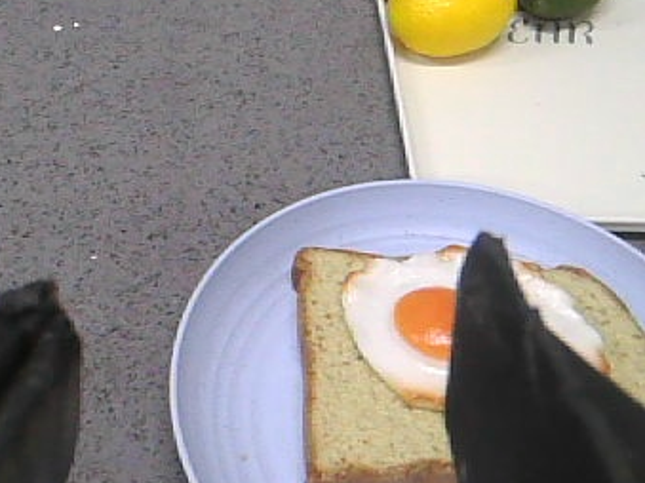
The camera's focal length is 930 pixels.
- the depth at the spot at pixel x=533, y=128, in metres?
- Approx. 0.534 m.
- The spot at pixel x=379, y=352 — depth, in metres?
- Approx. 0.372 m.
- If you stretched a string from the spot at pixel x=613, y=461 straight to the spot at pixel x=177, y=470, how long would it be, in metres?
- Approx. 0.303 m.
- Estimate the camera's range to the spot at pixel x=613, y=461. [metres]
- Approx. 0.082 m.
